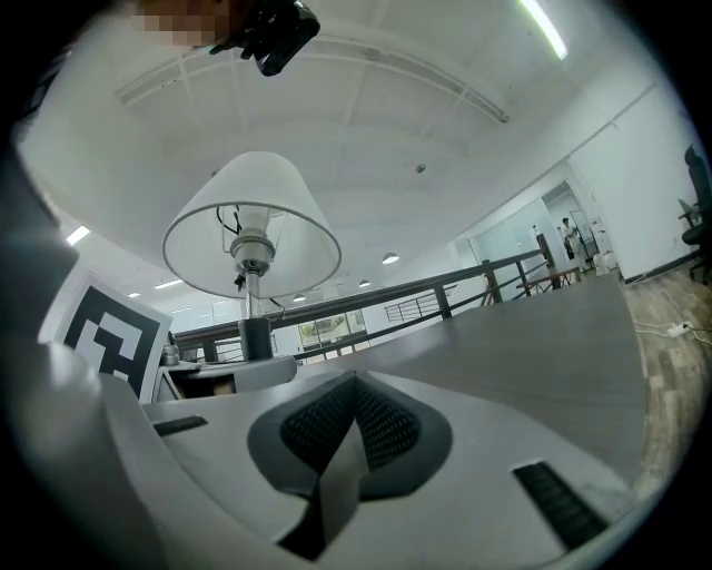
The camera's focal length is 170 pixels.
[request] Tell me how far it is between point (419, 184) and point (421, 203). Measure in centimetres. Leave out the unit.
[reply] 86.9
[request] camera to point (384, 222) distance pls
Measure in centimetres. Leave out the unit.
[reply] 508.3
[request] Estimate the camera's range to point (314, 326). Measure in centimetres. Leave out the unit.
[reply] 818.8
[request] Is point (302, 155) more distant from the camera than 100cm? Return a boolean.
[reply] true
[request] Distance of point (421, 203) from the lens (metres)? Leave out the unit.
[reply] 4.532
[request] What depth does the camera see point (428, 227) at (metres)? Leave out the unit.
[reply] 4.611
